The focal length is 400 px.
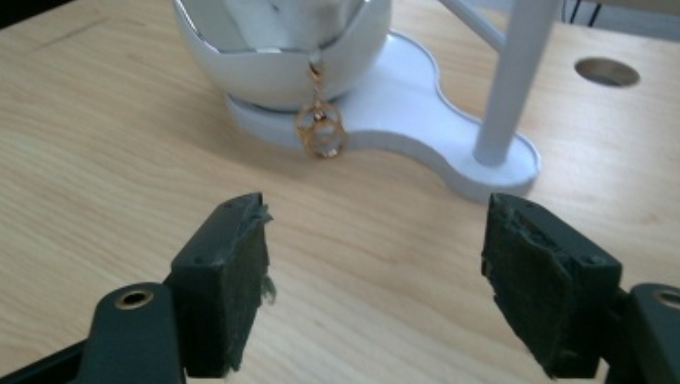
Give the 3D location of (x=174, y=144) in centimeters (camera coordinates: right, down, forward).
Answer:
(-11.4, -3.3, 27.5)

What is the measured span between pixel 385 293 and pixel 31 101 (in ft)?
1.055

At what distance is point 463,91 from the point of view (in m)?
0.313

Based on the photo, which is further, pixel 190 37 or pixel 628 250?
pixel 190 37

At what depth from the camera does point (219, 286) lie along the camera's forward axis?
0.223 feet

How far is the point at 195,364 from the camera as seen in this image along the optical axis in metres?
0.071

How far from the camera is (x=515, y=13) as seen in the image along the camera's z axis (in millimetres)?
179

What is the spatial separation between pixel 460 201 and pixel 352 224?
6.6 cm

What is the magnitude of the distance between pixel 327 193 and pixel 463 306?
101mm

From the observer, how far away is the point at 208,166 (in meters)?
0.259

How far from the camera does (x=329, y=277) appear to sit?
0.652 ft

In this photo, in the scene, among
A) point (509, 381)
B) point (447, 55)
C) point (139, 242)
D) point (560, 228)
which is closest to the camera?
point (560, 228)

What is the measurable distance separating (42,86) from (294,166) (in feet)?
0.797

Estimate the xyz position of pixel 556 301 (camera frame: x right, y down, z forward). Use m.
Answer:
(0.039, 0.020, 0.071)

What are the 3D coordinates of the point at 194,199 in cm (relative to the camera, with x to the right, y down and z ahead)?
(-8.8, 0.4, 23.9)

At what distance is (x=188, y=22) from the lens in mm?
225

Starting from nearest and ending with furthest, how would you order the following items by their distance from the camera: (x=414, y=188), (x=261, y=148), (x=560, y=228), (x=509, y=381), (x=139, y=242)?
(x=560, y=228)
(x=509, y=381)
(x=139, y=242)
(x=414, y=188)
(x=261, y=148)

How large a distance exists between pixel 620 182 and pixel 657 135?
6.5 cm

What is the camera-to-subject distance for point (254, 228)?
85mm

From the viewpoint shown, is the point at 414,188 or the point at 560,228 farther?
the point at 414,188

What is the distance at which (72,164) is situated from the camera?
0.864 feet

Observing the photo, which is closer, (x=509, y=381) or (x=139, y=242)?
(x=509, y=381)

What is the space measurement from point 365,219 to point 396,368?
84mm
